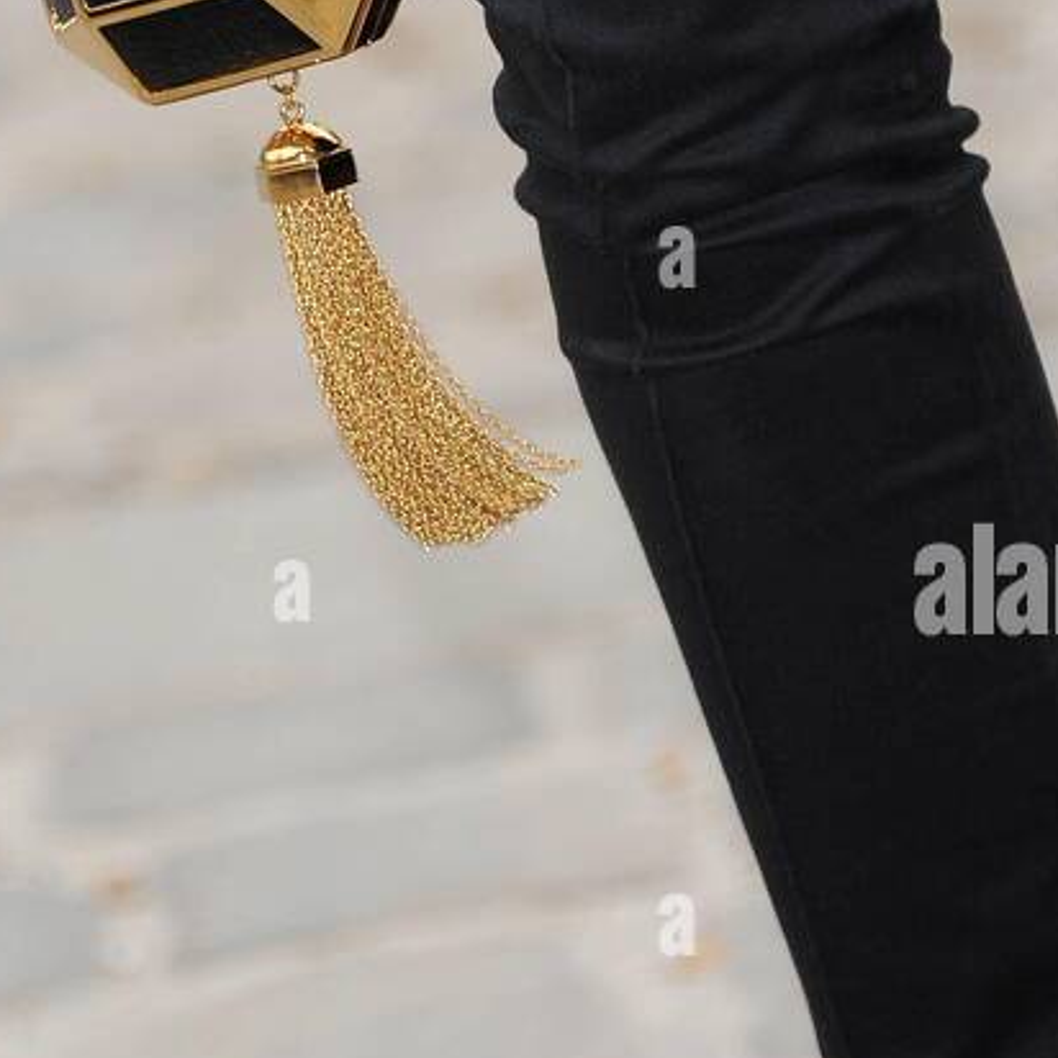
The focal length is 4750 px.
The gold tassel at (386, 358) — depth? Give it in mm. 1282 millimetres
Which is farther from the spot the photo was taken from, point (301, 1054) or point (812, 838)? point (301, 1054)
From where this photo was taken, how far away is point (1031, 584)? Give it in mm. 1154 millimetres
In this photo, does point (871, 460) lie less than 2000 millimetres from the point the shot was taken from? yep
